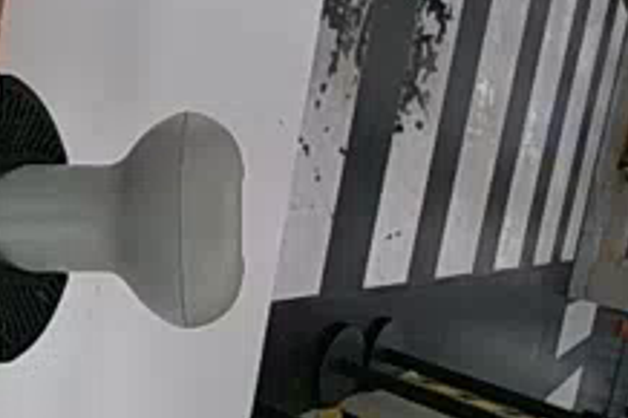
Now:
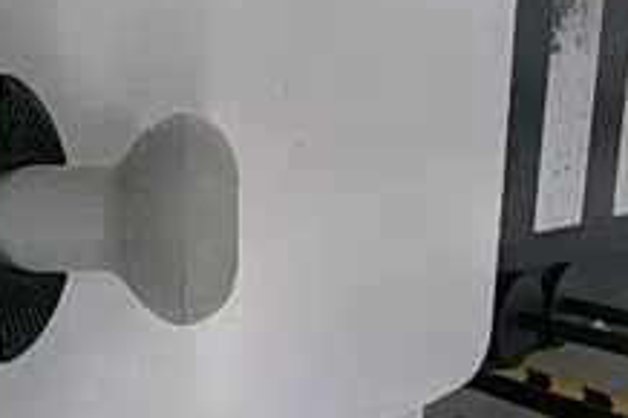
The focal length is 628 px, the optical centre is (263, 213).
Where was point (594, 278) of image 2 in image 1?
[411, 332]
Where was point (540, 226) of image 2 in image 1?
[369, 283]
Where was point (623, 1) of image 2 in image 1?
[461, 94]
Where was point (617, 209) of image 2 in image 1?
[439, 272]
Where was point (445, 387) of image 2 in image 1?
out of view
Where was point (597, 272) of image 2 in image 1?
[416, 327]
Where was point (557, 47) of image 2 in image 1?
[400, 128]
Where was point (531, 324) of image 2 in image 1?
[349, 371]
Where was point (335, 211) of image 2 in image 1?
[123, 333]
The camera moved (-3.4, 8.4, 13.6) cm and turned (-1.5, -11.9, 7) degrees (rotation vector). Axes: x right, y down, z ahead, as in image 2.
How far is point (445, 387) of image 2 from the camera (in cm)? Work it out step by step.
Same point in image 1: out of view, so can't triangulate
Depth ≈ 44.6 cm
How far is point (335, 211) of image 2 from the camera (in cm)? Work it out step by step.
Same point in image 1: (123, 333)
Lens distortion: small
Corrected for the turn = (123, 333) rotated by (1.5, 11.9, -7) degrees = (270, 321)
Shift in y = 321 - 211 = 110 px
Pixels from centre = 321 - 213 = 108 px
Depth = (focal length · move down - pixels from centre · move ahead) / shift = (628 · 8.4 - 108 · 13.6) / 110 = (5275.2 - 1468.8) / 110 = 3806.4 / 110 = 34.6 cm
